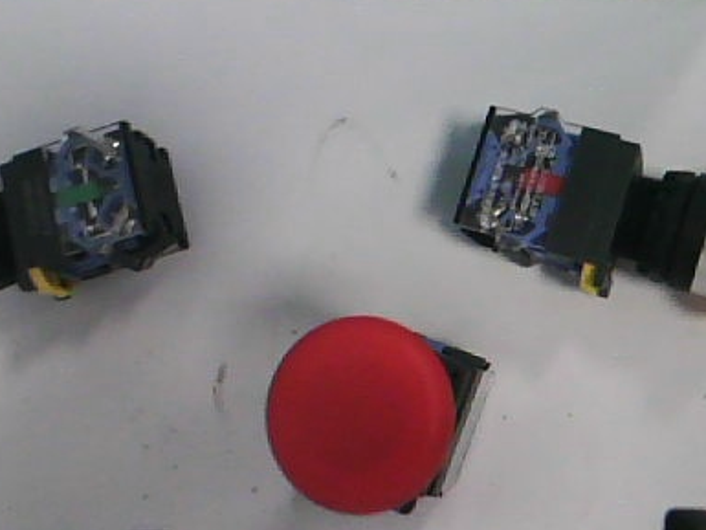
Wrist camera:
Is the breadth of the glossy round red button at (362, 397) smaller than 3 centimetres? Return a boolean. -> False
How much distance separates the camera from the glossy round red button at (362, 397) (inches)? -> 7.4
